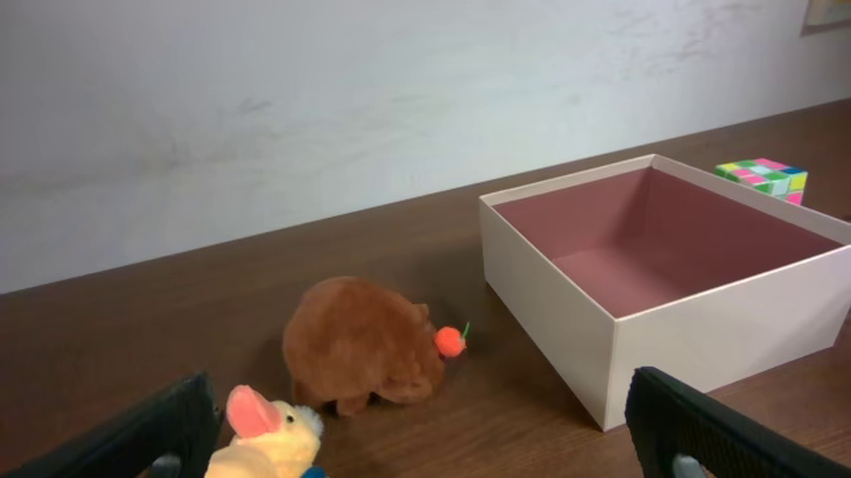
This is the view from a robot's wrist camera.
Prompt: Which side edge of the frame is the yellow plush at pixel (270,452) farthest from: right or left?
Response: right

Prompt: To retreat from the yellow plush at pixel (270,452), should a gripper at the image's centre head right or left in the picture?
Response: right

Prompt: Holding the brown plush at pixel (359,333) still, which way must the gripper be shifted, right or left as the camera sees it, to end up at the brown plush at pixel (359,333)?
Response: left

